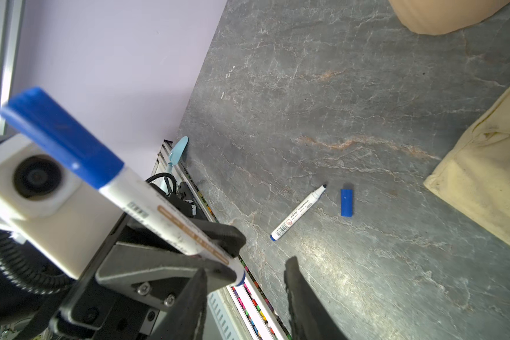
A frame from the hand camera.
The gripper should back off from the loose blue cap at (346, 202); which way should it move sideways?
Left.

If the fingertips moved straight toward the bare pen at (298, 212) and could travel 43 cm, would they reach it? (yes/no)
Yes.

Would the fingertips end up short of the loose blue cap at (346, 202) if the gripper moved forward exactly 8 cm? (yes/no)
Yes.

